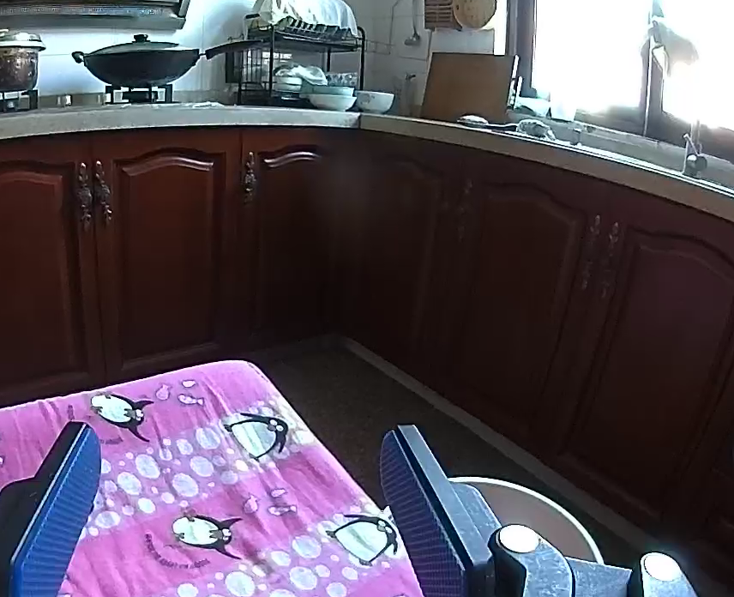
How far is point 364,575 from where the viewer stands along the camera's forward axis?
0.351 m

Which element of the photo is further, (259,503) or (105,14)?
(105,14)

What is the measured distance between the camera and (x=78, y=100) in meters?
1.209

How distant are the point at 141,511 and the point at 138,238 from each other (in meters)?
0.989

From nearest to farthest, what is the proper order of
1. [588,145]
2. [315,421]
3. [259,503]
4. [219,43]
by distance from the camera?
1. [259,503]
2. [315,421]
3. [588,145]
4. [219,43]

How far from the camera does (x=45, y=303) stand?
1.102 m

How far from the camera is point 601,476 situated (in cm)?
113.2

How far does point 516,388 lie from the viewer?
1.313 m

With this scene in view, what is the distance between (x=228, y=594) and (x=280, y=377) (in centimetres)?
130.0

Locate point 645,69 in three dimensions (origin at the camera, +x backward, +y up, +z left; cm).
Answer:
(-143.1, 71.8, -94.5)

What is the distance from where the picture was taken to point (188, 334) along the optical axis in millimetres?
1419

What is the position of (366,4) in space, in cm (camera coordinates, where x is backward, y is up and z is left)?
(-209.3, 128.9, -6.1)

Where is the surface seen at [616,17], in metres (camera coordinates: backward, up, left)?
(-1.469, 0.920, -0.901)

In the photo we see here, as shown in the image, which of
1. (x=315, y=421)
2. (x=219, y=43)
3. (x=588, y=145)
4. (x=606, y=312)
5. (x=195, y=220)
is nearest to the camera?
(x=606, y=312)

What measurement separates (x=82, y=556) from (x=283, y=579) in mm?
152

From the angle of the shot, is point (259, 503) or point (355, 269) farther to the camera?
point (355, 269)

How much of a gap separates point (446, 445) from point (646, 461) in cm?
55.7

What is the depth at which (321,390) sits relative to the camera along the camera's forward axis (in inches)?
61.86

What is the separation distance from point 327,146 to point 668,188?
97.4 cm

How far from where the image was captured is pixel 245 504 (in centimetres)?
40.0

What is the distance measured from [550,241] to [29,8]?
1.619 metres

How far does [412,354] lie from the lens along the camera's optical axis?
158.1cm

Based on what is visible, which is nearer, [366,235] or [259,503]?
[259,503]
